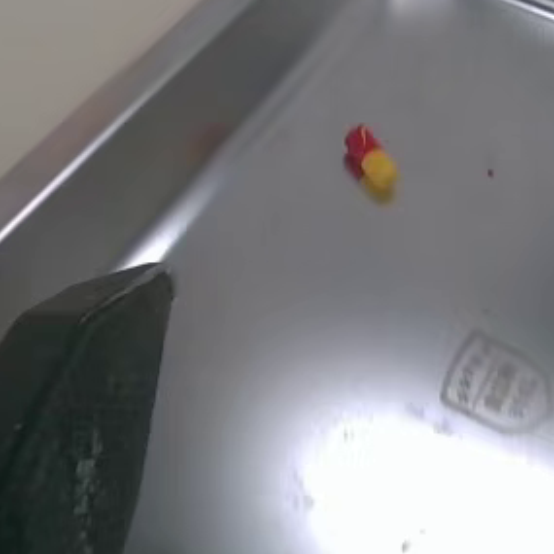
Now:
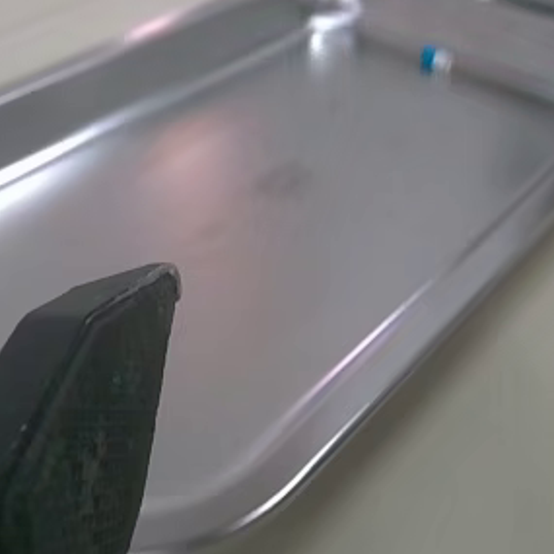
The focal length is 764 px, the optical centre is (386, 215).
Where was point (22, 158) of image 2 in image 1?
hidden
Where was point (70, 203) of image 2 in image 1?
hidden
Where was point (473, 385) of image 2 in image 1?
out of view
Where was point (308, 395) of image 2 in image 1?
out of view
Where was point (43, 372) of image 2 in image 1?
on the gripper
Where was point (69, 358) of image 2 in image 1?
on the gripper
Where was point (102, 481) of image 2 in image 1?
on the gripper
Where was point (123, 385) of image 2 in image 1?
on the gripper
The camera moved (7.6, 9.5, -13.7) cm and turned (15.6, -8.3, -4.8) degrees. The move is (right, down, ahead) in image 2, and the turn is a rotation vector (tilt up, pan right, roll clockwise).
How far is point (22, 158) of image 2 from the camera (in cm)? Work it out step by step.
In image 1: hidden, so can't triangulate
Depth by eye ≈ 29.6 cm
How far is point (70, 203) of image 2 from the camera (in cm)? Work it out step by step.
In image 1: hidden, so can't triangulate
Depth by eye ≈ 27.5 cm
